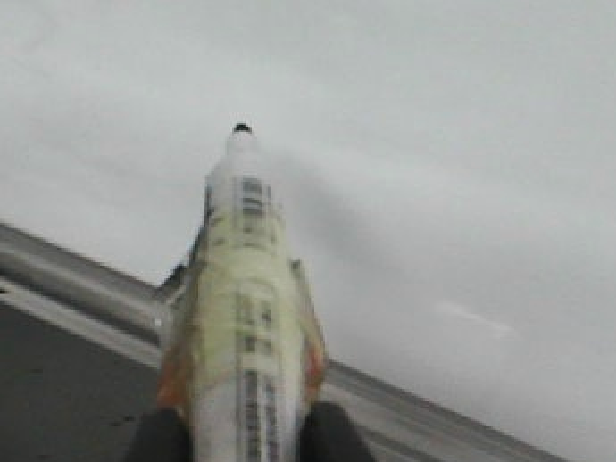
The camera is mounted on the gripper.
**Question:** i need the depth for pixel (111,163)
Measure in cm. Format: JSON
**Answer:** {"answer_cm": 26.8}

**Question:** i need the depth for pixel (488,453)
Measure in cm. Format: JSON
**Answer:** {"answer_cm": 26.5}

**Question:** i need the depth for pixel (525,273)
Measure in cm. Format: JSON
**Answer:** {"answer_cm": 22.8}

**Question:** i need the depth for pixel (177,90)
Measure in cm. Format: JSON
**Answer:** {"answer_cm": 24.2}

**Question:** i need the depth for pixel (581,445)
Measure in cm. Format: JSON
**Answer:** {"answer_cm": 25.3}

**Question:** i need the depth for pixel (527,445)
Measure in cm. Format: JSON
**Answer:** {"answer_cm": 26.2}

